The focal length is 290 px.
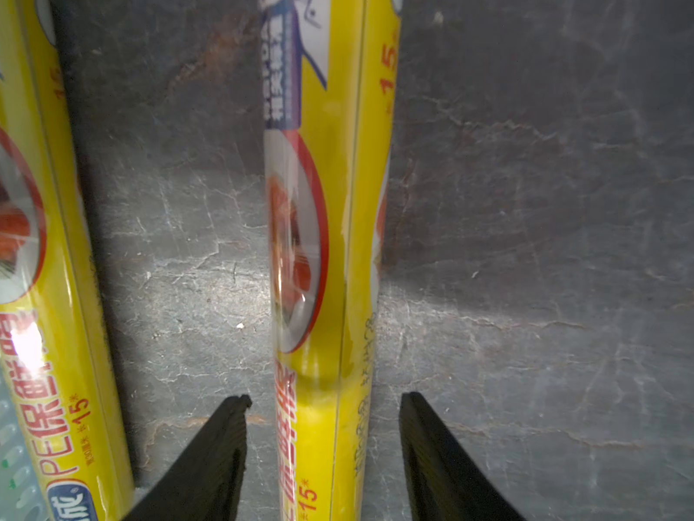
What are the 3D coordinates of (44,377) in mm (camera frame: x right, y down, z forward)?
(-140, 50, 122)

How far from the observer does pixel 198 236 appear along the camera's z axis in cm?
13.0

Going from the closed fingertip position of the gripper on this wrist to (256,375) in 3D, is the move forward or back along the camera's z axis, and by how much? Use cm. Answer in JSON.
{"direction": "forward", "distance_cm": 5.6}

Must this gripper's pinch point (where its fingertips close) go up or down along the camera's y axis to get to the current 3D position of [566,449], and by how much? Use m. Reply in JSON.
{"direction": "down", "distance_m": 0.032}

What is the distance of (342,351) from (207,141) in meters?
0.10

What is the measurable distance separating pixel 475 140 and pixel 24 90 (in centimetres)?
16.5

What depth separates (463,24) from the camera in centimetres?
9.7

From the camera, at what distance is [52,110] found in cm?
10.4

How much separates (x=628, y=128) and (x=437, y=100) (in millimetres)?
61

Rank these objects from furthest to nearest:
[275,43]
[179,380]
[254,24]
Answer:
[179,380] → [254,24] → [275,43]

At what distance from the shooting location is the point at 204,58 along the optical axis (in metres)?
0.11

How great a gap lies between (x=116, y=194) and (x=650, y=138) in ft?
0.69

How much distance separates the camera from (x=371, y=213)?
0.286 ft

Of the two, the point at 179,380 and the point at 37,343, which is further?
the point at 179,380

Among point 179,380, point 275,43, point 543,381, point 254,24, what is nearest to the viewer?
point 275,43

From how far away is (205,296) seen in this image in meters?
0.14

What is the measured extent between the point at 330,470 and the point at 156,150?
0.14 meters

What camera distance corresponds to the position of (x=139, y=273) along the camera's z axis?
14.0cm

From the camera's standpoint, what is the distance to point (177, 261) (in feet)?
0.44

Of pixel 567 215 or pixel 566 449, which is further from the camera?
pixel 566 449

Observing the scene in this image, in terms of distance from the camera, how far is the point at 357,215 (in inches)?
3.34

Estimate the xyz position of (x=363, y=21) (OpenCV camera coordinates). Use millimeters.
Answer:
(4, -53, 69)

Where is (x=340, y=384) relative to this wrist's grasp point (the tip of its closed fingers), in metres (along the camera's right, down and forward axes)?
(0.006, -0.009, 0.005)

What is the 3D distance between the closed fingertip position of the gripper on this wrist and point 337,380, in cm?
1.2

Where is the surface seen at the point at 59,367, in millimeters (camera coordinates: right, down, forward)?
(-134, 47, 125)

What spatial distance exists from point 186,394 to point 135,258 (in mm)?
78

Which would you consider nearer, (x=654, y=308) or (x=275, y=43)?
(x=275, y=43)
